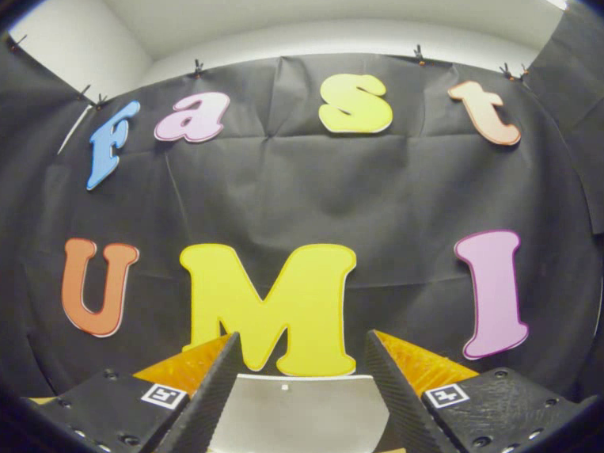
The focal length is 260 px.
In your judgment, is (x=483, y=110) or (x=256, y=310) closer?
(x=256, y=310)

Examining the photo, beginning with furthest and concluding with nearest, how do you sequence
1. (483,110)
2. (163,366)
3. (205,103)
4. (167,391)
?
(205,103) > (483,110) > (163,366) > (167,391)

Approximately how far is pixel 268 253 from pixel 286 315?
13.7 cm

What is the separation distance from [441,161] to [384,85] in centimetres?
30.6

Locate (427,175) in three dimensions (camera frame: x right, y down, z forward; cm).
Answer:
(27.4, -12.6, 49.7)

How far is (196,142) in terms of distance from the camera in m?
0.594

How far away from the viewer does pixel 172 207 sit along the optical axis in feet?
1.762

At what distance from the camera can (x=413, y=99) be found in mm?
560

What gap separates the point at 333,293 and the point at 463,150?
1.568 feet

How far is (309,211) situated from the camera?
50.0 centimetres

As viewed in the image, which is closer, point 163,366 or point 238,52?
point 163,366

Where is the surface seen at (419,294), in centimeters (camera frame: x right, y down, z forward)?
(21.5, 14.4, 41.8)

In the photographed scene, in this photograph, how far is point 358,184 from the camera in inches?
20.13

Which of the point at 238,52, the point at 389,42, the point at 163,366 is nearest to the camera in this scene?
the point at 163,366

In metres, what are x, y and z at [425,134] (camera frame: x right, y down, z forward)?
(0.301, -0.255, 0.528)

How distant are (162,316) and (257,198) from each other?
361 mm

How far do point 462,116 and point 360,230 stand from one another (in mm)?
461

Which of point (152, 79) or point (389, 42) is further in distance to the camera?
point (152, 79)

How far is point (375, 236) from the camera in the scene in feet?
1.537

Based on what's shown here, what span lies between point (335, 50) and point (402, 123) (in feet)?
2.999

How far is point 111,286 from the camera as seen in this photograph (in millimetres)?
476

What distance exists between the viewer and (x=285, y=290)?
0.450 m

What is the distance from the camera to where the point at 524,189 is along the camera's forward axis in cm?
41.9
